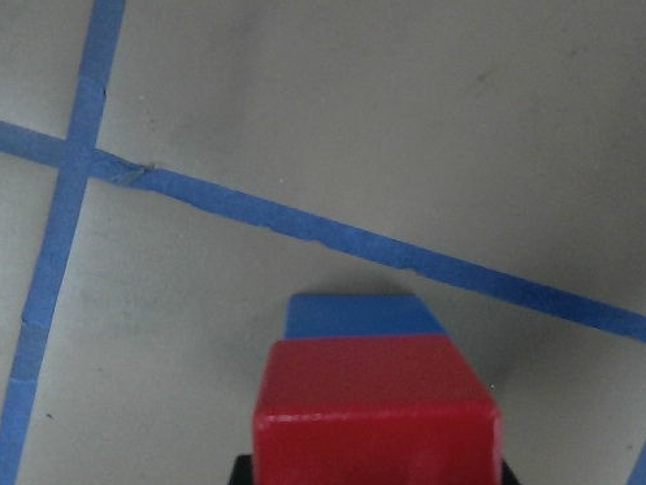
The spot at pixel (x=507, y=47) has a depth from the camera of 205 millimeters.
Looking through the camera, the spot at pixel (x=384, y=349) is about 155 millimeters away.
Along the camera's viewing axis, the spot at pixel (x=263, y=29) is 201 millimeters out.
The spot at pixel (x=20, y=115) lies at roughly 203 millimeters from the camera.
